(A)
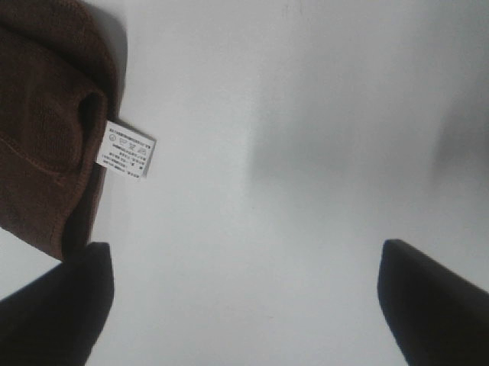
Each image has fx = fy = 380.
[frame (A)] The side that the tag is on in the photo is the left.
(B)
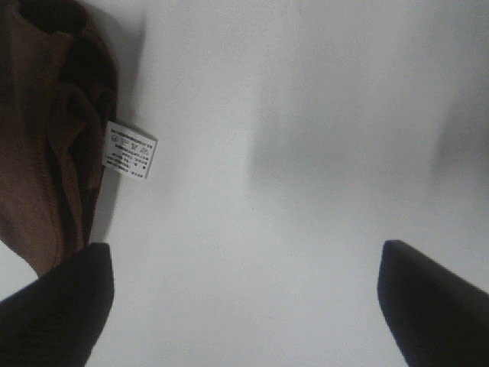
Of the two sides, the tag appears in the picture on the left.
